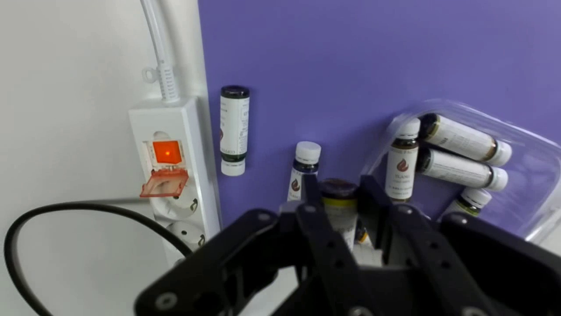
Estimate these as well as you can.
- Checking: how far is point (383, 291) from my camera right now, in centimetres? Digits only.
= 8.7
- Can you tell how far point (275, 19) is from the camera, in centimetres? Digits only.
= 25.6
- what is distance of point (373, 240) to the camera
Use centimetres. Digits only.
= 14.4
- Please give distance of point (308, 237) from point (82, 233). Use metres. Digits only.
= 0.345
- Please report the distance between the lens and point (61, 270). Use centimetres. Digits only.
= 38.0
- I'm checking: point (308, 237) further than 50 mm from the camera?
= yes
